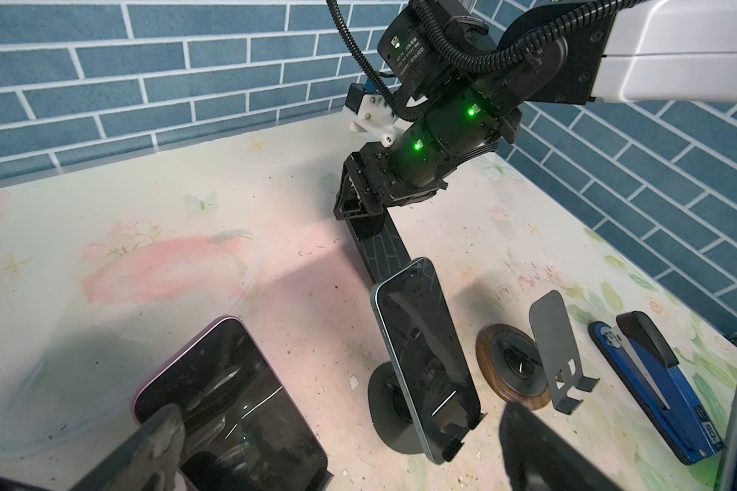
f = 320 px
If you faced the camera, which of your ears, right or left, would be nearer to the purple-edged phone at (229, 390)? right
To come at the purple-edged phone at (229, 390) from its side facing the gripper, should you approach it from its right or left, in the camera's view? right
